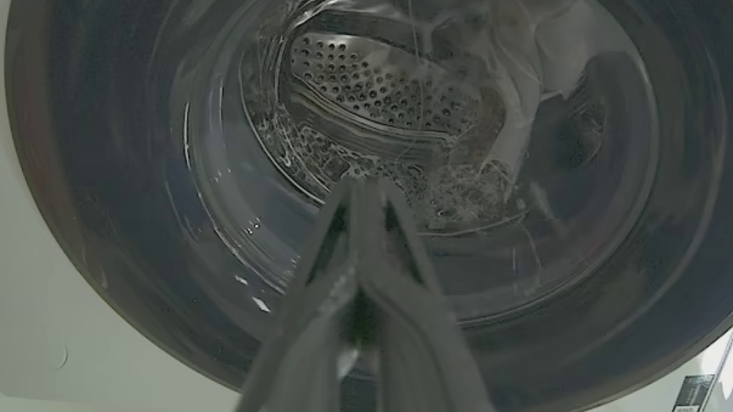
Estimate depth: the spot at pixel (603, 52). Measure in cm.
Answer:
33 centimetres or so.
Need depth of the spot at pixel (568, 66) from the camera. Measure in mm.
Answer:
The depth is 352 millimetres.
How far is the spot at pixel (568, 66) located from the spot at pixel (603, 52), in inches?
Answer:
Somewhere around 1 inch.
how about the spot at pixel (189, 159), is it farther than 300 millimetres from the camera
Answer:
yes
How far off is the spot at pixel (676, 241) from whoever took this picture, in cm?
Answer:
Somewhere near 37 centimetres.
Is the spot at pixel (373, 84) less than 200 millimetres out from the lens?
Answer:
no
